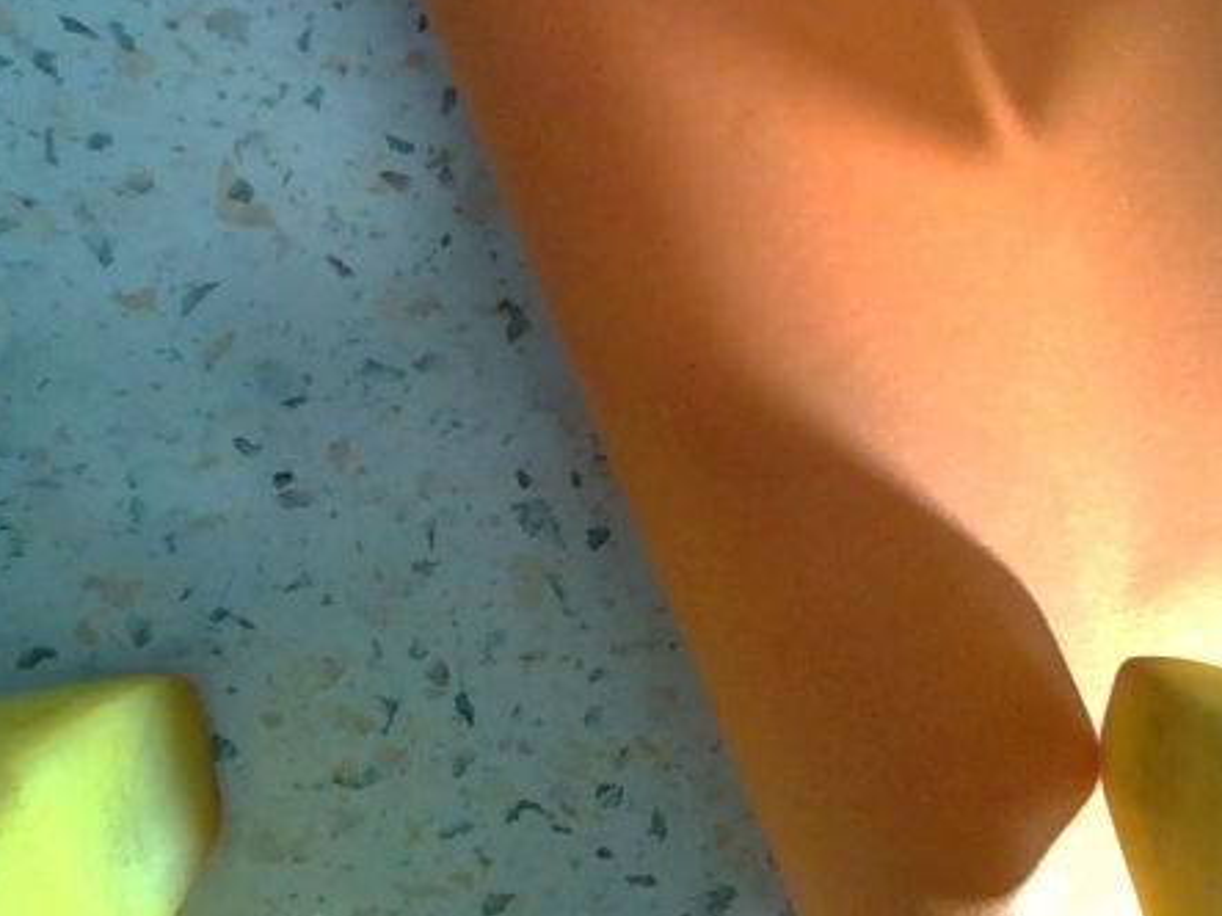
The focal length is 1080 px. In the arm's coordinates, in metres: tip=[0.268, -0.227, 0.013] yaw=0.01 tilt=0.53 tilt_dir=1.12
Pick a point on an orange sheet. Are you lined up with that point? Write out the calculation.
Orange sheet: pixel (870, 1)
Spot straight below the gripper: (625, 687)
Offset right in the picture: about 0.019 m
Offset up in the picture: about 0.063 m
Picture right, in the arm's axes = (cos(yaw), sin(yaw)) = (cos(0.01), sin(0.01)) = (1.000, 0.010)
Picture up, in the arm's axes = (-sin(yaw), cos(yaw)) = (-0.010, 1.000)
Move = offset right * picture right + offset up * picture up = 0.019 * (1.000, 0.010) + 0.063 * (-0.010, 1.000) = (0.018, 0.063) m
Target = tip + move = (0.268, -0.227) + (0.018, 0.063) = (0.286, -0.164) m
Length of the move = sqrt(0.018^2 + 0.063^2) = 0.066 m
Lined up (within 0.02 m)? 0.066 >= 0.02, so no
